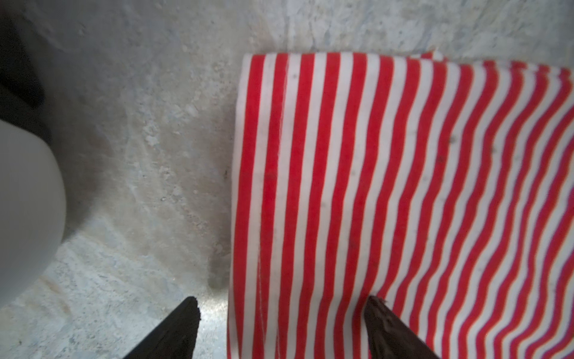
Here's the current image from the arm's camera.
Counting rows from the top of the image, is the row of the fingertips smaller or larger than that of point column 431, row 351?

smaller

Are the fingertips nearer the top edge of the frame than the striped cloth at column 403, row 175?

no

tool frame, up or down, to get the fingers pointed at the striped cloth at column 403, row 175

up

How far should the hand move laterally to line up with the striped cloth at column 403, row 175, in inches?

2.2 inches right

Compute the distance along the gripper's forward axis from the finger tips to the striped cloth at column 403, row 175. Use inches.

0.7 inches

